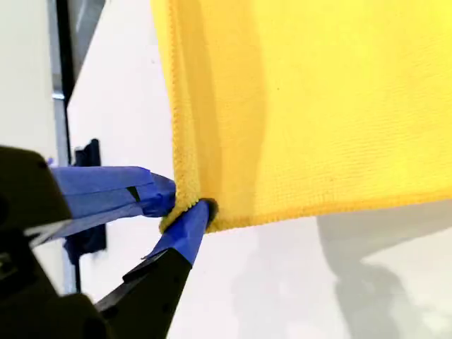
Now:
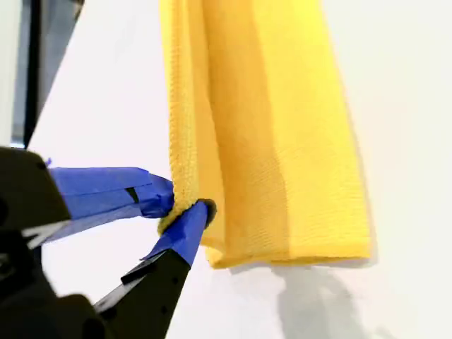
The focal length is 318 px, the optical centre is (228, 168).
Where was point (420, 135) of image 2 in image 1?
out of view
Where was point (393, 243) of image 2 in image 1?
out of view
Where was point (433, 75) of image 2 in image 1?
out of view
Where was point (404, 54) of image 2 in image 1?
out of view
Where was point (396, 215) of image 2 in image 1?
out of view
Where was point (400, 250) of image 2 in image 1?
out of view
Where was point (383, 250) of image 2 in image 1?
out of view
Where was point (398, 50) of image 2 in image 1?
out of view
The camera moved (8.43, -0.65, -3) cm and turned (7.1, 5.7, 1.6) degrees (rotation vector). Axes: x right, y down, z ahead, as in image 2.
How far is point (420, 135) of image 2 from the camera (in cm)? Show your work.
Same point in image 1: out of view, so can't triangulate
Estimated depth ≈ 14.8 cm
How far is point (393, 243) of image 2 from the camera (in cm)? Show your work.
Same point in image 1: out of view, so can't triangulate
Estimated depth ≈ 15.4 cm
